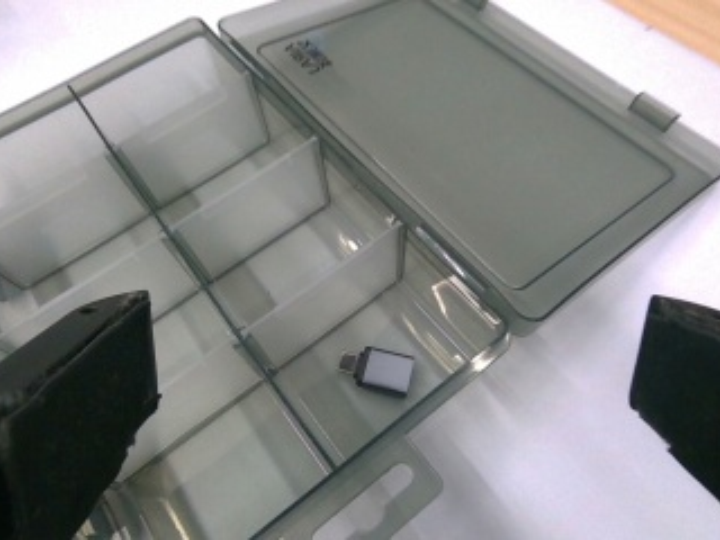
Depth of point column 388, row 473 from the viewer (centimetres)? 13.4 cm
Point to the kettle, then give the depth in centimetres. I can't find the kettle in this picture.
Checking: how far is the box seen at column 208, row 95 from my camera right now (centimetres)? 19.4 cm
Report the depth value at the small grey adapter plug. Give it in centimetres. 17.7 cm
